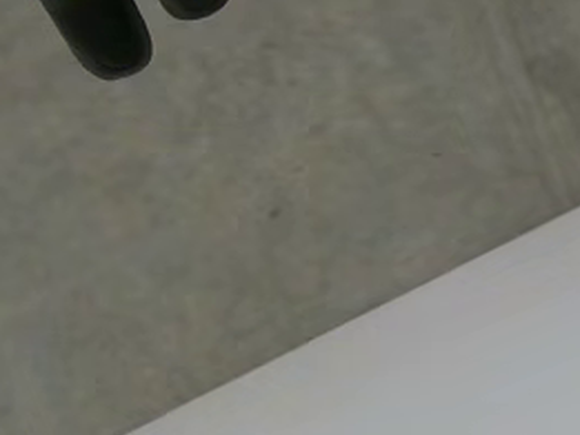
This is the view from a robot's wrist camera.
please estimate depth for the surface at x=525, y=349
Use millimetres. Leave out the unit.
477
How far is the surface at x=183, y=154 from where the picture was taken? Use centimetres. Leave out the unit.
65.4
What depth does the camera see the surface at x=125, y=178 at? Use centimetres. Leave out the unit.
65.5
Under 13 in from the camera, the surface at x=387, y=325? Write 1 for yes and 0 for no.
0
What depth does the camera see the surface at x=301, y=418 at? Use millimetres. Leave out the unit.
543
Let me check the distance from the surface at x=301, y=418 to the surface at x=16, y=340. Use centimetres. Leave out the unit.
23.9
